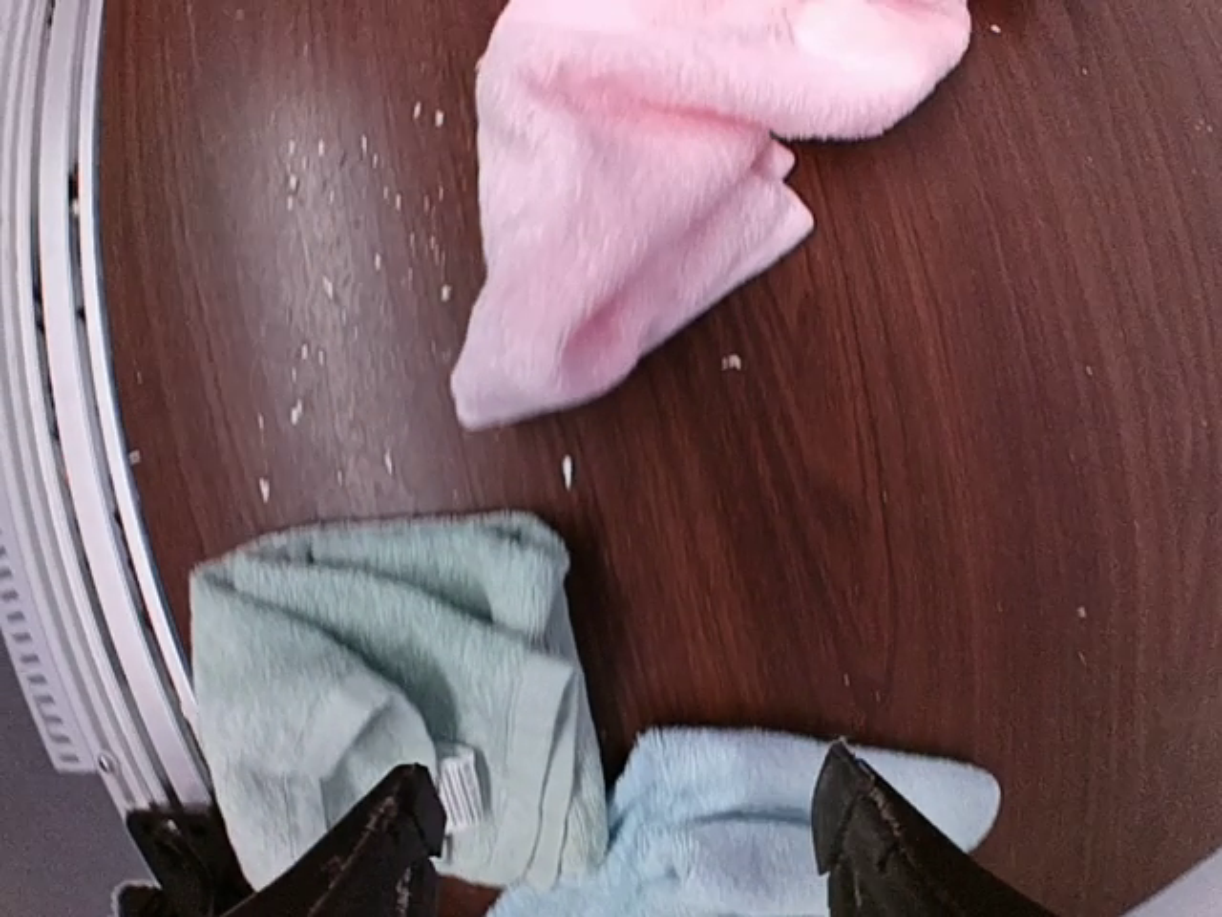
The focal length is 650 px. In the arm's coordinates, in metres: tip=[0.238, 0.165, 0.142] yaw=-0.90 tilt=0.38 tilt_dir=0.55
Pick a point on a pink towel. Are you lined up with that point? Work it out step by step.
Pink towel: at (634, 195)
Spot straight below the gripper: (610, 596)
Error right in the image ~ 0.006 m
Error up in the image ~ 0.117 m
Image right, in the arm's axes = (cos(yaw), sin(yaw)) = (cos(-0.90), sin(-0.90)) = (0.622, -0.783)
Image up, in the arm's axes = (-sin(yaw), cos(yaw)) = (0.783, 0.622)
Move = error right * image right + error up * image up = 0.006 * (0.622, -0.783) + 0.117 * (0.783, 0.622) = (0.095, 0.068) m
Goal = tip + move = (0.238, 0.165) + (0.095, 0.068) = (0.333, 0.233) m
Length of the move = sqrt(0.095**2 + 0.068**2) = 0.117 m
Lined up (within 0.02 m)? 0.117 >= 0.02, so no
